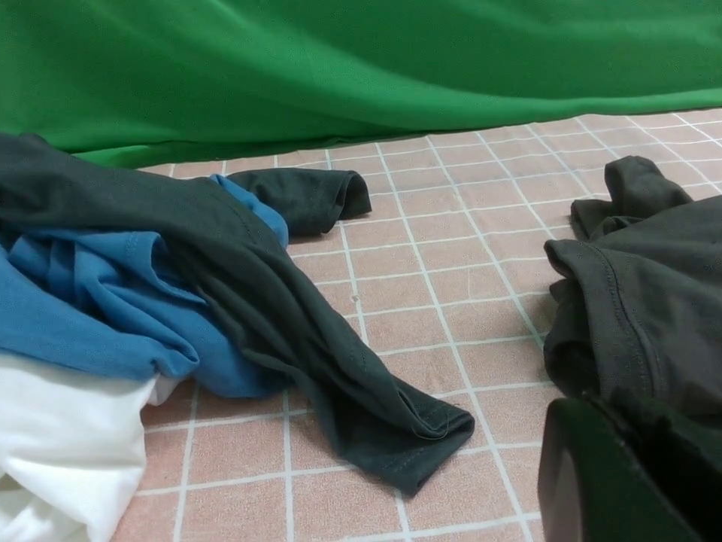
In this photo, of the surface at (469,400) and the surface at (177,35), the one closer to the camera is the surface at (469,400).
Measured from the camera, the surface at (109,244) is 32.1 cm away.
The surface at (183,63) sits 58.8 cm from the camera.
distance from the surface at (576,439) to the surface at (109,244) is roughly 26.9 cm
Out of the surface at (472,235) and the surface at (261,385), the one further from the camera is the surface at (472,235).
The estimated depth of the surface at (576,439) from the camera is 10.1 cm.
